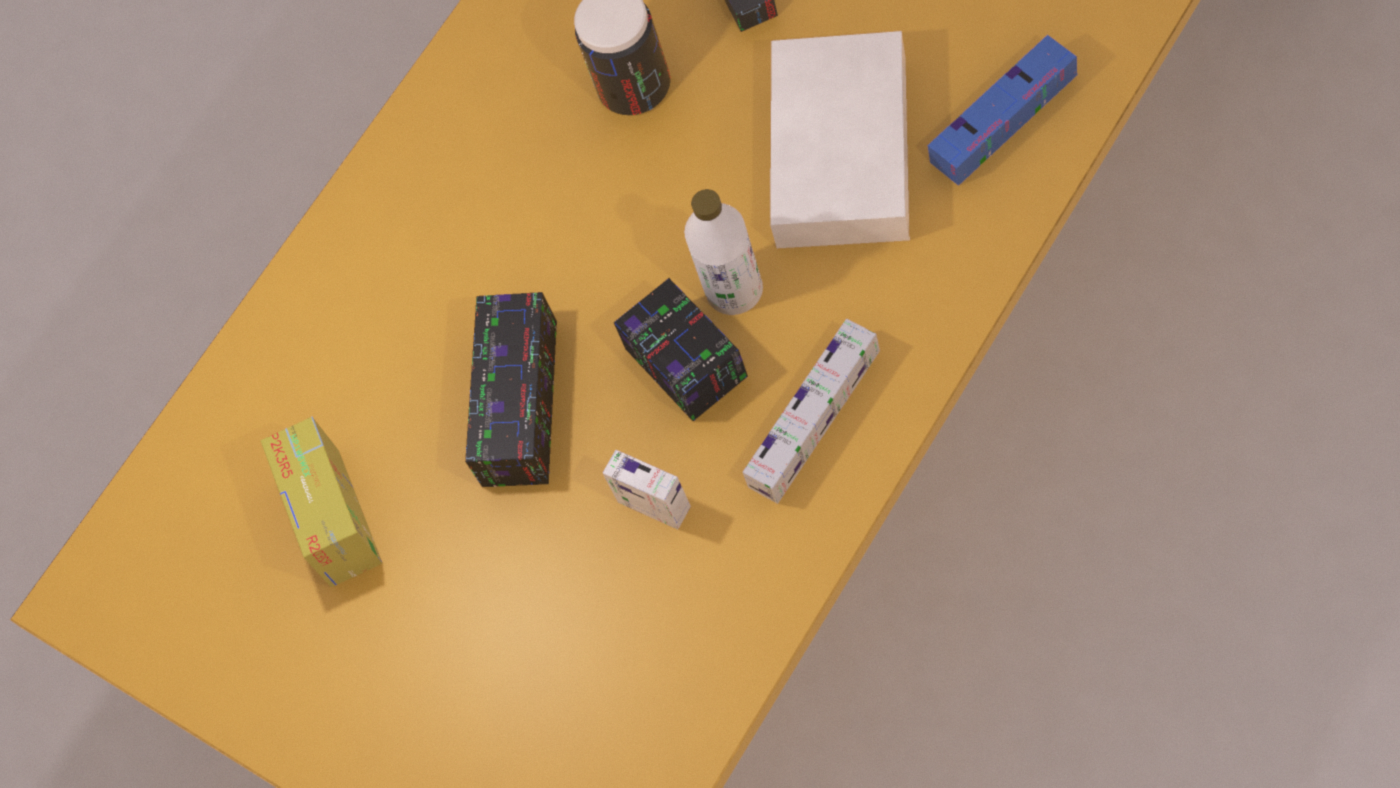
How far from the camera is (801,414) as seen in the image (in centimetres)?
232.4

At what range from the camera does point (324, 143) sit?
3364 mm

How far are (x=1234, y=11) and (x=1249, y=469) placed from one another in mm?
707

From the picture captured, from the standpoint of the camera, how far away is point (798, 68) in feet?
8.155

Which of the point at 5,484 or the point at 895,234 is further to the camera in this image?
the point at 5,484

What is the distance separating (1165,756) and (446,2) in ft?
5.145

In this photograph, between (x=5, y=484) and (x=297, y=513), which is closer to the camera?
(x=297, y=513)

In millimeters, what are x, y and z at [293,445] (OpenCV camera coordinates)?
(-426, 54, 2349)

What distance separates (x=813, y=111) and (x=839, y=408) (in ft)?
1.117

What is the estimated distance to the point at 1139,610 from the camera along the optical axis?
2.861m

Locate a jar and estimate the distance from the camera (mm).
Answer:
(622, 54), 2447 mm

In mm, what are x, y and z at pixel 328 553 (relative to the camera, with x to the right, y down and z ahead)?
(-382, 164, 2309)

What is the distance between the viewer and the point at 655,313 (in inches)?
93.42

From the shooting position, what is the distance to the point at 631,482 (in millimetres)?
2279

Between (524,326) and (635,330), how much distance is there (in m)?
0.120

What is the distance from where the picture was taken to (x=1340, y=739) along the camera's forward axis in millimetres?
2752

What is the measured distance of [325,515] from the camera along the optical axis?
7.577 feet
